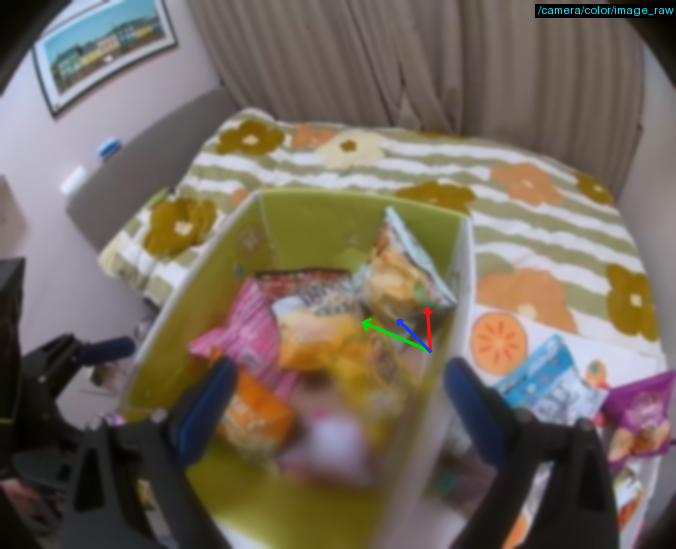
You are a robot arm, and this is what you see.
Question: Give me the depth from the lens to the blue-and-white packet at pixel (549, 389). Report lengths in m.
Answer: Relative to the camera, the blue-and-white packet at pixel (549, 389) sits at a depth of 0.171 meters.

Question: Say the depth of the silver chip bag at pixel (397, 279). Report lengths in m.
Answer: The silver chip bag at pixel (397, 279) has a depth from the camera of 0.236 meters.

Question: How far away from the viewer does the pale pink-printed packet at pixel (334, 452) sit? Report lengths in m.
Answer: In camera coordinates, the pale pink-printed packet at pixel (334, 452) has a depth of 0.183 meters.

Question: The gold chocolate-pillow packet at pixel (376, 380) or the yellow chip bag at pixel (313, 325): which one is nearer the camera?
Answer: Of the gold chocolate-pillow packet at pixel (376, 380) and the yellow chip bag at pixel (313, 325), nearest the camera position is the gold chocolate-pillow packet.

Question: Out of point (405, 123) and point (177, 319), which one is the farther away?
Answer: From the camera's viewpoint, the farther of point (405, 123) and point (177, 319) is point (405, 123).

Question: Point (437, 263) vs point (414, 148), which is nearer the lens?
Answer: Comparing point (437, 263) and point (414, 148), the smaller distance from the camera belongs to point (437, 263).

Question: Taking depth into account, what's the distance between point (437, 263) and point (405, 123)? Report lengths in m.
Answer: A string stretched from point (437, 263) to point (405, 123) would measure 1.067 meters.

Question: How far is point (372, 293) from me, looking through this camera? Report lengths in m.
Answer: In this image, the depth of point (372, 293) is roughly 0.251 meters.

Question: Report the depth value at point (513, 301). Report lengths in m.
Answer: The camera is separated from point (513, 301) by 0.475 meters.

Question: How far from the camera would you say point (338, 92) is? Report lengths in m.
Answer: The image puts point (338, 92) at a depth of 1.016 meters.

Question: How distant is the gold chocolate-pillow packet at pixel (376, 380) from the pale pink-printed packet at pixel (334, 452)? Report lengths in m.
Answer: A string stretched from the pale pink-printed packet at pixel (334, 452) to the gold chocolate-pillow packet at pixel (376, 380) would measure 0.075 meters.

